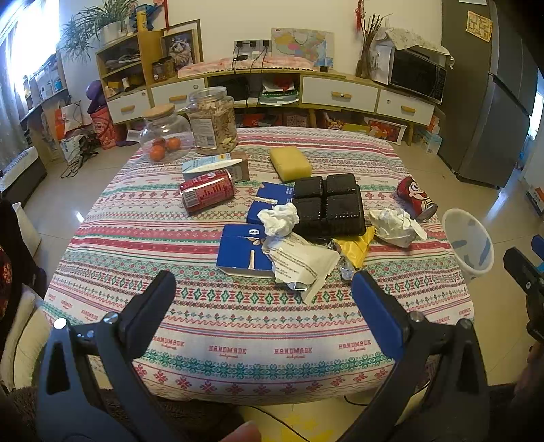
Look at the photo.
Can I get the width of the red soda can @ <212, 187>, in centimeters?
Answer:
4.9
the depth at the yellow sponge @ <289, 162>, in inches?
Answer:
15.3
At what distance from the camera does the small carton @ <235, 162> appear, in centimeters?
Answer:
34.9
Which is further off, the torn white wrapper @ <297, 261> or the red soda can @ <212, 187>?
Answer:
red soda can
